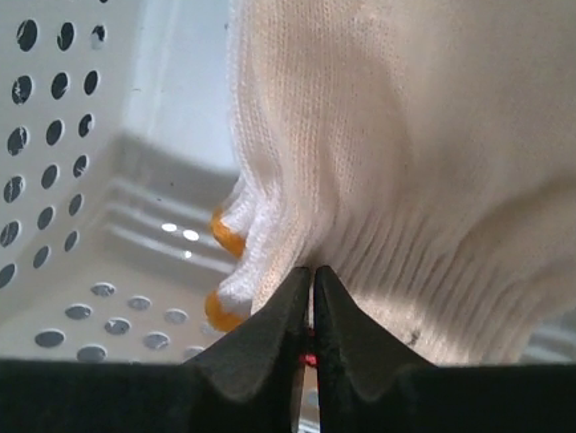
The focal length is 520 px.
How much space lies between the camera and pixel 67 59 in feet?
0.518

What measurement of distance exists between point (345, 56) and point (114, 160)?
11.1 cm

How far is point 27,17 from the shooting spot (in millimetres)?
137

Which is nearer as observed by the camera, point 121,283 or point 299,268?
point 299,268

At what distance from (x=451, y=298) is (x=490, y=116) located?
0.048 m

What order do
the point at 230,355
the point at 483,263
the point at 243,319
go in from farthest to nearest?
the point at 243,319, the point at 483,263, the point at 230,355

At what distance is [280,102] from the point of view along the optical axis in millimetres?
134

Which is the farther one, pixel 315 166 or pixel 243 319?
pixel 243 319

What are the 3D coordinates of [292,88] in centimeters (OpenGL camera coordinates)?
(0.1, 3.2, -13.1)

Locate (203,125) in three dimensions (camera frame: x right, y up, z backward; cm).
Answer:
(-3.0, 3.3, -19.0)

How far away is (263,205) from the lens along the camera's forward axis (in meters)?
0.158

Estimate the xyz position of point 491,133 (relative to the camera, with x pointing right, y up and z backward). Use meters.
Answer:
(0.050, 0.021, -0.126)

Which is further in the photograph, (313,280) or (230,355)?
(313,280)

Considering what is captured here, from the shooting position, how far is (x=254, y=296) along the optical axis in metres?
0.162

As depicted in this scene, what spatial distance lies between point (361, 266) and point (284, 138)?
0.129 feet

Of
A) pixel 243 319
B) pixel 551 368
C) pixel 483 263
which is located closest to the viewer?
pixel 551 368

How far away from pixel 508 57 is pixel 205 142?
11.0 cm

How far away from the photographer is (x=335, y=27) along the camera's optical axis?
4.96 inches

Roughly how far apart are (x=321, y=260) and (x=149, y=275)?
95 mm

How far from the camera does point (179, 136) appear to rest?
19.4 centimetres

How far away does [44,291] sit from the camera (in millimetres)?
185

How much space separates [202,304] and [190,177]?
0.161ft

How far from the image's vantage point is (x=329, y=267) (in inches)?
5.47
